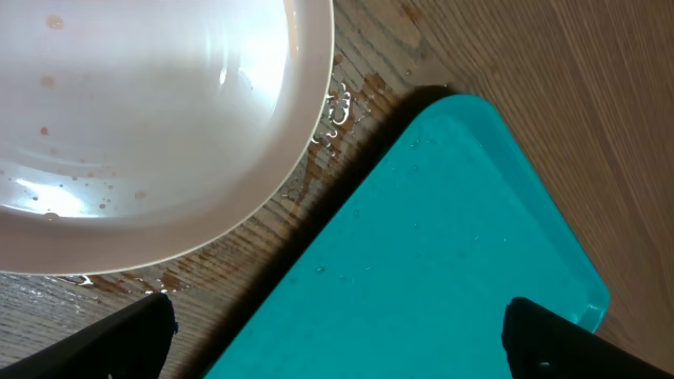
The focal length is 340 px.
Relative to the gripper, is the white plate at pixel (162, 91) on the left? Yes
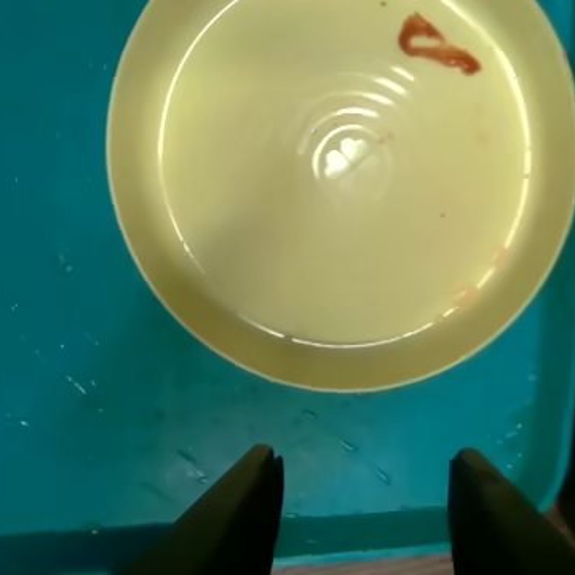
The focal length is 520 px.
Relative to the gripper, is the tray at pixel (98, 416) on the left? Yes
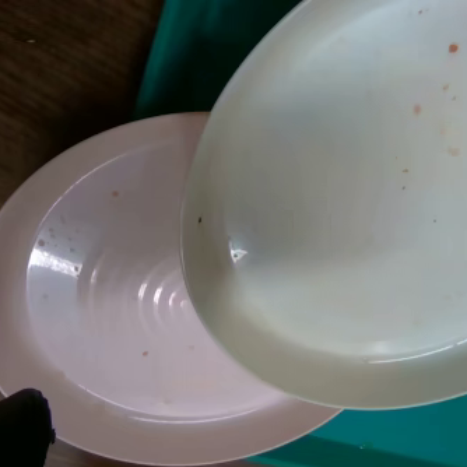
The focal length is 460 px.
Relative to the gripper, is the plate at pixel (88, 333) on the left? Yes
